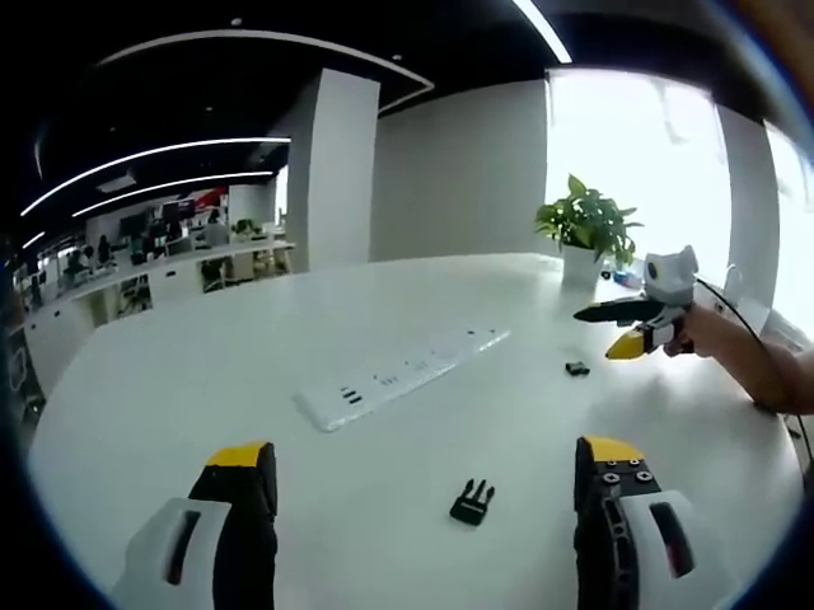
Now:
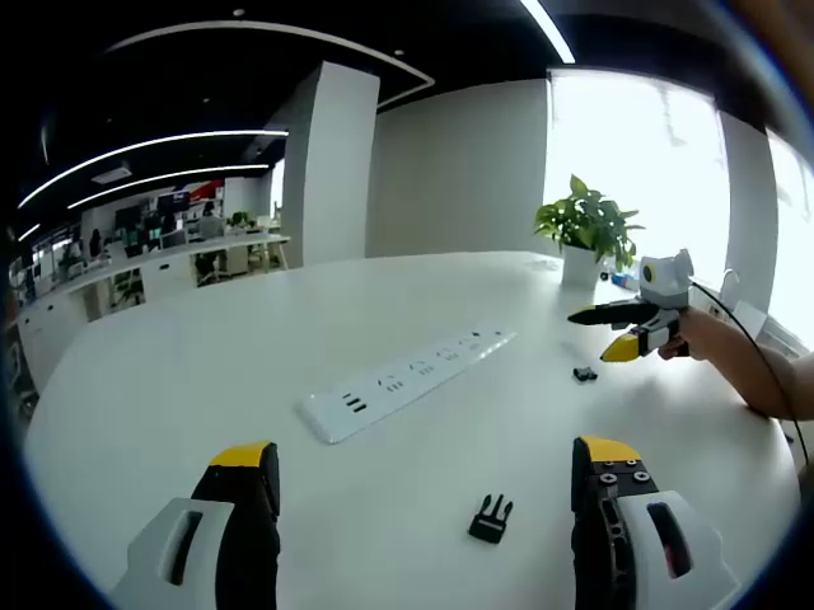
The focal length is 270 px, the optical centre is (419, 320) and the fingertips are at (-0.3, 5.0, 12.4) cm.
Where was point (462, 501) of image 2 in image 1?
[447, 485]
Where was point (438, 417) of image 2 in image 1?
[429, 408]
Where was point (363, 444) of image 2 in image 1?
[358, 434]
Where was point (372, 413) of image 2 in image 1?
[367, 404]
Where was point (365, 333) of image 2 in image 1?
[364, 333]
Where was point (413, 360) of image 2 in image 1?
[409, 357]
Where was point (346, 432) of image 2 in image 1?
[342, 421]
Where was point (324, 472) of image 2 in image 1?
[319, 457]
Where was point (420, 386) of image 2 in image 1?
[415, 380]
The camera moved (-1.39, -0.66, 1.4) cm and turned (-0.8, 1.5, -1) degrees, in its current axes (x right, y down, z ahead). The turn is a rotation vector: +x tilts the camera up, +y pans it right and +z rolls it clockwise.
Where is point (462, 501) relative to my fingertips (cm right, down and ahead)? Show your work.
In image 1: (447, 485)
Lens distortion: too large to triangulate
Estimated depth ≈ 13.6 cm
Right of the camera ≈ 2.6 cm
Down from the camera ≈ 11.1 cm
Offset = (right, down, depth) - fingertips = (2.6, 11.1, 13.6) - (-0.3, 5.0, 12.4) = (2.9, 6.1, 1.2) cm
Between the fingers? no
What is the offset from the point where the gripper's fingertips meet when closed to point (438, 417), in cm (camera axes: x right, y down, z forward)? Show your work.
In image 1: (429, 408)
Lens distortion: small
Without the rotation = (429, 408) rotated by (0.8, -1.5, 1) degrees = (420, 404)
Parallax in x = 420 - 438 = -18 px
Pixels from centre = 420 - 419 = 1 px
Depth = (focal length * move right - pixels from centre * move ahead) / parallax = (270 * (-1.39) - 1 * 1.4) / (-18) = (-375.3 - 1.4) / (-18) = -376.7 / (-18) = 20.9 cm
Right of the camera ≈ 1.5 cm
Down from the camera ≈ 7.9 cm
Offset = (right, down, depth) - fingertips = (1.5, 7.9, 20.9) - (-0.3, 5.0, 12.4) = (1.8, 2.9, 8.5) cm
Between the fingers? no
